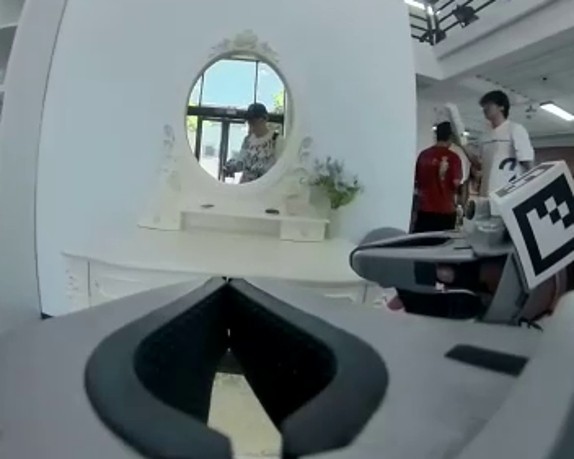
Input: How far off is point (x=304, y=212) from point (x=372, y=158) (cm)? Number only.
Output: 42.3
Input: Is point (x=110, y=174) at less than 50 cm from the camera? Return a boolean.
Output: false
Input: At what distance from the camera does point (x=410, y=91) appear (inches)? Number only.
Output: 44.5
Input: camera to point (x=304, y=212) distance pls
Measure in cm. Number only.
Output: 107.0
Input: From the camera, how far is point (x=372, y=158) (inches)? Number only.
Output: 44.7
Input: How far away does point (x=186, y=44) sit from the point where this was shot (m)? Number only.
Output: 0.771
